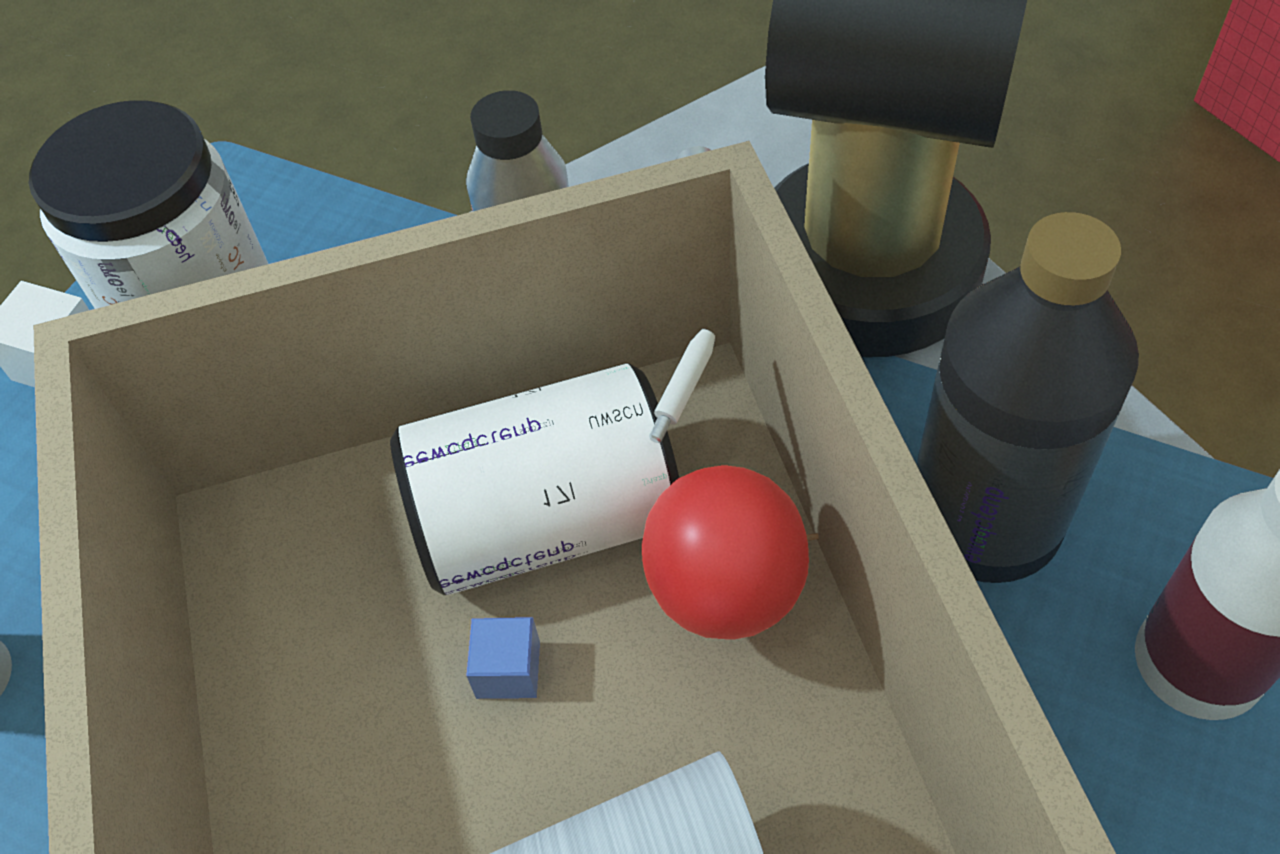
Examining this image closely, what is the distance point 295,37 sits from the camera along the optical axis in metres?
2.063

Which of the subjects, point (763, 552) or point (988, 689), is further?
point (763, 552)

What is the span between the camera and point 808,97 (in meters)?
0.512

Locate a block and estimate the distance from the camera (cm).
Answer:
(503, 658), 50.8 cm

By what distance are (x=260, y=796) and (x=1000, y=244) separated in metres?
1.433

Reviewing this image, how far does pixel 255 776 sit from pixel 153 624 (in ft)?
0.243

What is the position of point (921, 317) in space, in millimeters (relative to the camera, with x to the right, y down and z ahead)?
(132, -51, 591)

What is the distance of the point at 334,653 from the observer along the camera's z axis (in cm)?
54.1

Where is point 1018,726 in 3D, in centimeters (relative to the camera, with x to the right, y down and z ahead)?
(11.5, 9.1, 38.6)

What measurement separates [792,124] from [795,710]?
0.349 m

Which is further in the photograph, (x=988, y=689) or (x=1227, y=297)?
(x=1227, y=297)

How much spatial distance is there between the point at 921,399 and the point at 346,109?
5.096ft

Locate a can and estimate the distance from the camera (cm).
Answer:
(532, 477), 50.4 cm

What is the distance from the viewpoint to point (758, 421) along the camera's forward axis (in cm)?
59.6

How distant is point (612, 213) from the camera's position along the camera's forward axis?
528mm

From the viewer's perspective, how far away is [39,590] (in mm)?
571

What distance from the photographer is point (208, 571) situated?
568mm

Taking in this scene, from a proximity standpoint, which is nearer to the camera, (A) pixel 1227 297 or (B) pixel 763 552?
(B) pixel 763 552

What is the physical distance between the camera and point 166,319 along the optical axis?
0.501m
